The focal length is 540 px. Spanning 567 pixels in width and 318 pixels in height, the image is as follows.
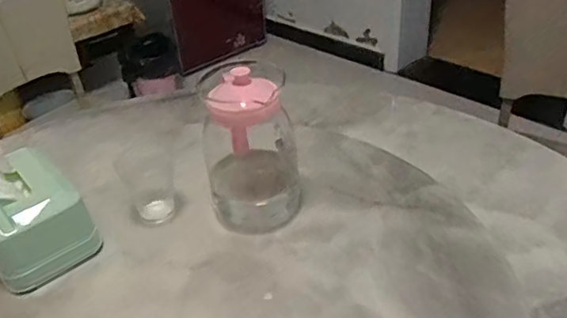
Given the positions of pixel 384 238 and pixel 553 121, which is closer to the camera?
pixel 384 238

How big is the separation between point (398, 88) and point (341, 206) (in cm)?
201.8

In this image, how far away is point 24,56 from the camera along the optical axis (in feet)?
5.36

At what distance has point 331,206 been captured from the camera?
73.7 cm

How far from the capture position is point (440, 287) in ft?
2.04

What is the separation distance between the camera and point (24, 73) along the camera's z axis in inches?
64.56

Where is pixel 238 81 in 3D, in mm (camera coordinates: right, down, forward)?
(-53, -91, 635)

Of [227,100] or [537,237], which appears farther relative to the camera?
[537,237]

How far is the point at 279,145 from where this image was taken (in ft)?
2.48

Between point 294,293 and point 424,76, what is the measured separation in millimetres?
2222

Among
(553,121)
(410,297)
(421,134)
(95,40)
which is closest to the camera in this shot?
(410,297)

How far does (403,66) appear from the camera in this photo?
256.4 cm

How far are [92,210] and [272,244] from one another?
27.9 cm

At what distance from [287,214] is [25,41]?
1.28 m

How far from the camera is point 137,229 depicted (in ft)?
2.41

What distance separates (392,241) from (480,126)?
351mm

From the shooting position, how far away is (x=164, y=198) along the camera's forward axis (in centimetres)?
76.4

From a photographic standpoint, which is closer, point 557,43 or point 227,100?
point 227,100

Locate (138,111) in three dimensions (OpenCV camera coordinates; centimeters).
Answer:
(-28.4, -9.4, 105.5)

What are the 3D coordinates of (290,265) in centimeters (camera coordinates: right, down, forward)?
(0.8, 13.0, 66.0)

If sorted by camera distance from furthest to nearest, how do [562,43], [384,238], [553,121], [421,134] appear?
[553,121] → [562,43] → [421,134] → [384,238]

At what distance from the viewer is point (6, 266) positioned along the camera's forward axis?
62.7 cm

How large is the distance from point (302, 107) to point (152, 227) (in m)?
0.42
